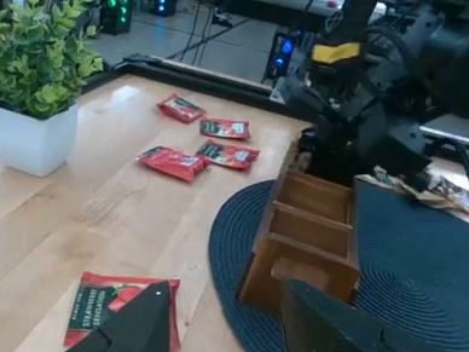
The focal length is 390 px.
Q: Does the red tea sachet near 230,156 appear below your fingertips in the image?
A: no
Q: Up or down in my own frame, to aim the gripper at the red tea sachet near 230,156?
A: down
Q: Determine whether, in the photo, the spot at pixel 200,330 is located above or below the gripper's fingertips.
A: below
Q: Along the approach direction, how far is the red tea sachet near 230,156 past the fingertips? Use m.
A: 0.420
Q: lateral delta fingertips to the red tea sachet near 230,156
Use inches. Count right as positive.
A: +1.8
